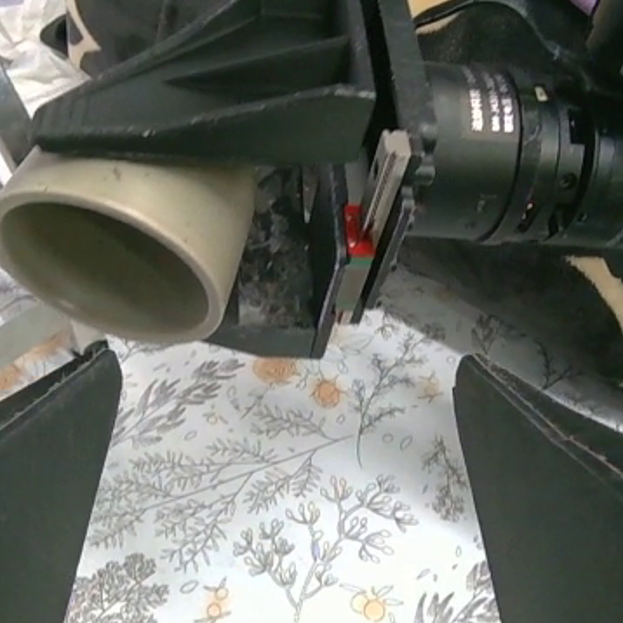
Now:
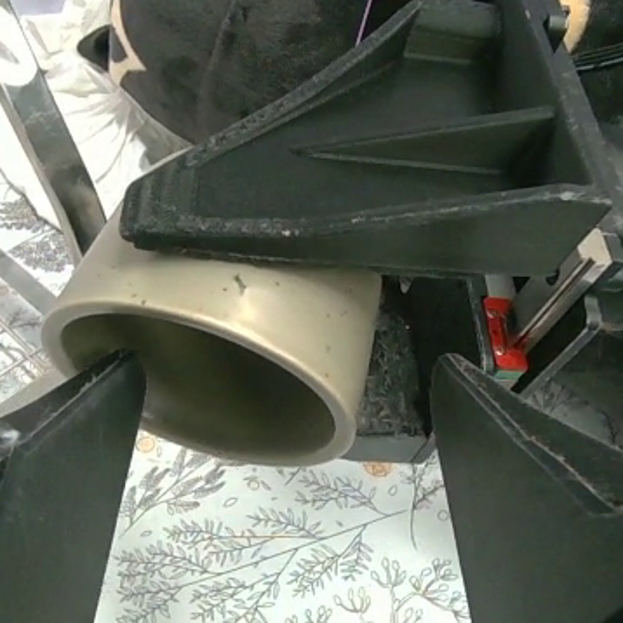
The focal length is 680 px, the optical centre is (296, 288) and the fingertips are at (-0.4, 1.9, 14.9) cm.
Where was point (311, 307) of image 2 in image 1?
[174, 192]
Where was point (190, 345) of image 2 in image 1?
[86, 228]
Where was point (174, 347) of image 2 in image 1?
[76, 232]
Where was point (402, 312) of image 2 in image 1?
[303, 235]
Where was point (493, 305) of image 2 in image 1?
[351, 211]
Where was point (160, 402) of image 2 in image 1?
[76, 290]
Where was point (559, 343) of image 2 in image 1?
[391, 230]
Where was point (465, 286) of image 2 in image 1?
[331, 198]
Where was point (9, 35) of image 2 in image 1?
out of view
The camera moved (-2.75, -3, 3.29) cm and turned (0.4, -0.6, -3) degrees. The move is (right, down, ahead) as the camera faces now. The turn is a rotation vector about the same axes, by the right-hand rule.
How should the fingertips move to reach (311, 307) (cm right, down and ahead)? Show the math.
Match in image 1: (174, 192)
Lens distortion: small
Without the rotation = (174, 192) rotated by (-0.4, 0.6, 3) degrees = (186, 191)
Disparity in x = 186 - 311 = -125 px
Pixels from centre = 186 - 296 = -110 px
Depth = (focal length · move right - pixels from centre · move ahead) / disparity = (680 · (-2.75) - (-110) · 3.29) / (-125) = (-1870 - (-361.9)) / (-125) = -1508.1 / (-125) = 12.1 cm
Right of the camera = (x - centre x) · depth / focal length = (311 - 296) · 12.1 / 680 = 0.3 cm
Down from the camera = (y - centre y) · depth / focal length = (307 - 288) · 12.1 / 680 = 0.3 cm
From the fingertips = (right, down, depth) - fingertips = (0.3, 0.3, 12.1) - (-0.4, 1.9, 14.9) = (0.7, -1.6, -2.8) cm
If I closed now, would that point be between the fingertips? no
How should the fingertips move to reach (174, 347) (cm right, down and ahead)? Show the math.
Match in image 1: (76, 232)
Lens distortion: small
Without the rotation = (76, 232) rotated by (-0.4, 0.6, 3) degrees = (87, 226)
Disparity in y = 226 - 347 = -121 px
Pixels from centre = 226 - 288 = -62 px
Depth = (focal length · move down - pixels from centre · move ahead) / disparity = (680 · (-3) - (-62) · 3.29) / (-121) = (-2040 - (-203.98)) / (-121) = -1836.02 / (-121) = 15.2 cm
Right of the camera = (x - centre x) · depth / focal length = (174 - 296) · 15.2 / 680 = -2.7 cm
Down from the camera = (y - centre y) · depth / focal length = (347 - 288) · 15.2 / 680 = 1.3 cm
From the fingertips = (right, down, depth) - fingertips = (-2.7, 1.3, 15.2) - (-0.4, 1.9, 14.9) = (-2.3, -0.6, 0.3) cm
If I closed now, would that point be between the fingertips? maybe
